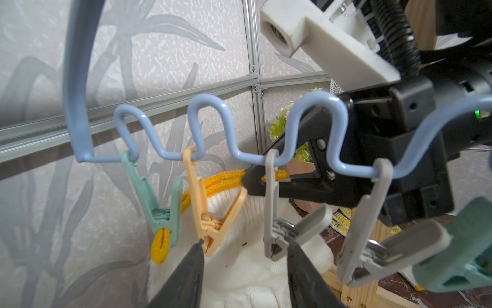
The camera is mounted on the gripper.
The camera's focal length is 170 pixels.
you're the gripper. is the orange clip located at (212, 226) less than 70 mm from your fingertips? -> yes
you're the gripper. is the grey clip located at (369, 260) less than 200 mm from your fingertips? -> yes
